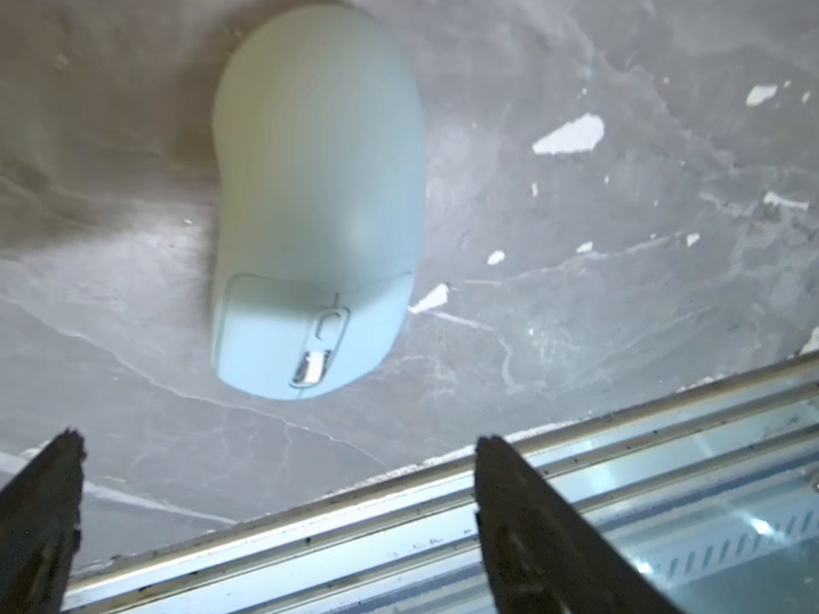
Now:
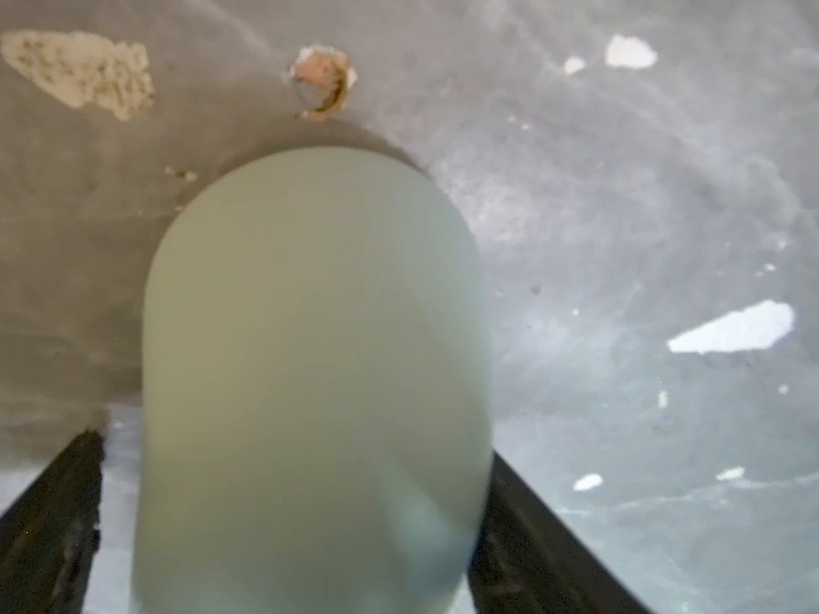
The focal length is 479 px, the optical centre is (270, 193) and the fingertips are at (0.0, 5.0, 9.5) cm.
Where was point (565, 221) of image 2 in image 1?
[461, 62]
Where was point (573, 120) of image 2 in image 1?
out of view
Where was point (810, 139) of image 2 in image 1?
[592, 5]
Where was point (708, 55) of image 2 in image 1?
out of view
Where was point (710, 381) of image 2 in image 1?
[562, 175]
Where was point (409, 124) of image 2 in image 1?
out of view
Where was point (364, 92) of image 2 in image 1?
out of view
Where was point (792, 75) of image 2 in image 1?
out of view
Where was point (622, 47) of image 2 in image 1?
out of view
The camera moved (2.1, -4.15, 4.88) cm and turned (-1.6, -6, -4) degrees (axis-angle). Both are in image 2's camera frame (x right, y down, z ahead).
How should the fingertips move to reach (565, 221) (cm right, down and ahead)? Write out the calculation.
In image 1: (461, 62)
Lens distortion: small, but non-square pixels can throw off triangulation
Depth by eye ≈ 8.8 cm
Right of the camera = (x - centre x) * depth / focal length = (565 - 270) * 8.8 / 479 = 5.4 cm
Down from the camera = (y - centre y) * depth / focal length = (221 - 193) * 8.8 / 479 = 0.5 cm
Offset = (right, down, depth) - fingertips = (5.4, 0.5, 8.8) - (0.0, 5.0, 9.5) = (5.4, -4.5, -0.7) cm
Is that point where the fingertips would close? no
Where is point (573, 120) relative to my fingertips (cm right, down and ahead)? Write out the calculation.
In image 1: out of view, so can't triangulate
Depth by eye ≈ 8.1 cm
Right of the camera = (x - centre x) * depth / focal length = (573 - 270) * 8.1 / 479 = 5.1 cm
Down from the camera = (y - centre y) * depth / focal length = (120 - 193) * 8.1 / 479 = -1.2 cm
Offset = (right, down, depth) - fingertips = (5.1, -1.2, 8.1) - (0.0, 5.0, 9.5) = (5.1, -6.2, -1.4) cm
Is that point where the fingertips would close? no
